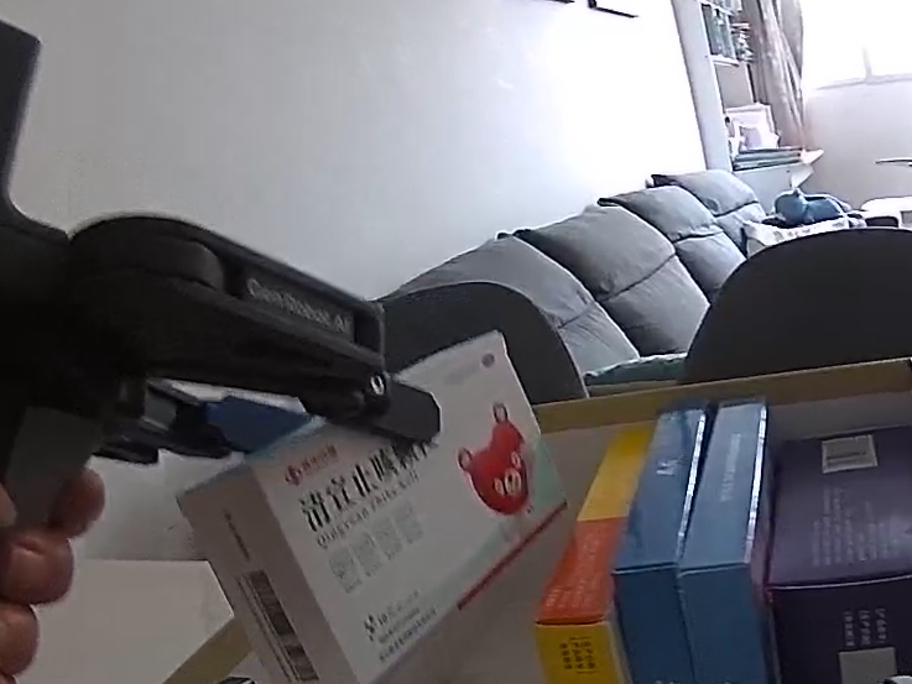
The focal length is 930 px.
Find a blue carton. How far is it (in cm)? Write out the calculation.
Position in the image: (722, 573)
Endpoints: (677, 580), (763, 577)
Size in pixels = √((763 - 677)² + (580 - 577)²) = 86 px
Real size ≈ 2.8 cm
Distance from the camera = focal length · real size / size in pixels = 930 · 2.8 / 86 = 30.3 cm
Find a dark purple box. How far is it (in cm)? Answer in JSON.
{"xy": [859, 562], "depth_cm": 31.7}
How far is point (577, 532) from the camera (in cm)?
36.4
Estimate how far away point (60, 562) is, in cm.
17.7
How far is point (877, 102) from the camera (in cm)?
424.1
